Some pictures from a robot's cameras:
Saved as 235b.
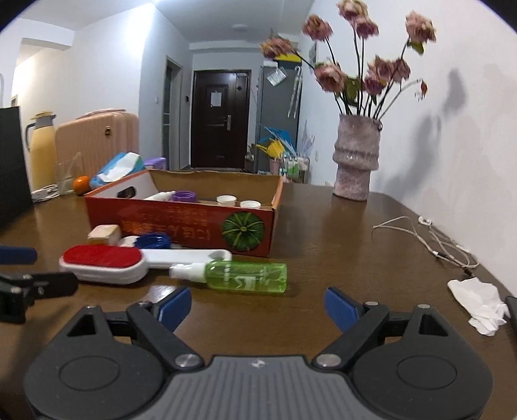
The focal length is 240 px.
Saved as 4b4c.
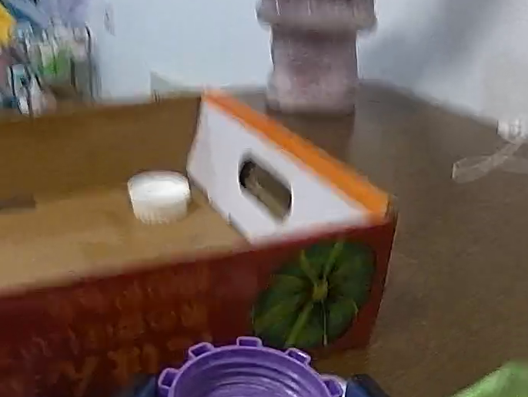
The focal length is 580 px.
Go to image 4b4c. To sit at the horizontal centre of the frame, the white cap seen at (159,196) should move right.
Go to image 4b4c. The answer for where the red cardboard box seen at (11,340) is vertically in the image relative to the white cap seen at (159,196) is down.
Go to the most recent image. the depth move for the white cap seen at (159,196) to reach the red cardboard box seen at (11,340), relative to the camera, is closer
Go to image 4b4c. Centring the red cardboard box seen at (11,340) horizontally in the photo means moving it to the right.
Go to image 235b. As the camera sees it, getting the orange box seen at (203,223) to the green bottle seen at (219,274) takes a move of 3.4 cm right, 5.7 cm down and 7.3 cm back.
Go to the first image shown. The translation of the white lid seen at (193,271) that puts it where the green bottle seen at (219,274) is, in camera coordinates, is 3.1 cm right, 0.2 cm down and 0.5 cm back.
